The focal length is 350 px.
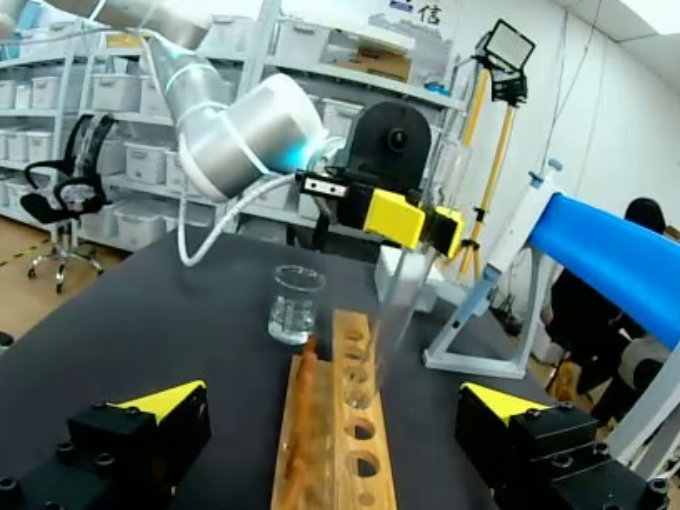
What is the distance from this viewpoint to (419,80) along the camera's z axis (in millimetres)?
2129

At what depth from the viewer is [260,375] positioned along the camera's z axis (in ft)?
1.176

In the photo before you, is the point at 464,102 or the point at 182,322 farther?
the point at 464,102

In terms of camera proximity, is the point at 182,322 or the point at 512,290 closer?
the point at 182,322

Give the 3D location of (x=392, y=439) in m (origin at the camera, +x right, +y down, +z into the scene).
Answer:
(0.052, 0.181, 0.311)

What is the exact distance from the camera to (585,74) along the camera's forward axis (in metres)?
2.010

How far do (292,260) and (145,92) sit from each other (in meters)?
1.749

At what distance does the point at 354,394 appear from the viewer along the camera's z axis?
24.6 cm

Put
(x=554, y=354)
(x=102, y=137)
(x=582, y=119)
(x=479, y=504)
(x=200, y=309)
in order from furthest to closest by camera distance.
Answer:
1. (x=582, y=119)
2. (x=554, y=354)
3. (x=102, y=137)
4. (x=200, y=309)
5. (x=479, y=504)

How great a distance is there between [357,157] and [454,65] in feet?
7.569

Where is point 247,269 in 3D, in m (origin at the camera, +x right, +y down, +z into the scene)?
(-0.164, 0.024, 0.609)

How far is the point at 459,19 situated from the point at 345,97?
1044 millimetres

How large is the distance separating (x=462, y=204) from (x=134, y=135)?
2439 mm

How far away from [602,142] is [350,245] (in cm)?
230.7

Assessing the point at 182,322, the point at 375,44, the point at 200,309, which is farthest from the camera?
the point at 375,44

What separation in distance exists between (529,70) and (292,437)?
8.953 feet

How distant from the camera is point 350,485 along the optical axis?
0.166m

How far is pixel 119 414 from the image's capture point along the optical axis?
0.067 m

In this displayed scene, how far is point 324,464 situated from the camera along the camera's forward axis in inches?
9.91

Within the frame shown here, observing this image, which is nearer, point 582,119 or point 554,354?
point 554,354

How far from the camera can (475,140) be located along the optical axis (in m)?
2.210

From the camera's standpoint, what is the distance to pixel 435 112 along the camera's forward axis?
6.993ft

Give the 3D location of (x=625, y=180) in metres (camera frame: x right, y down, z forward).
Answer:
(2.475, -0.661, 2.252)
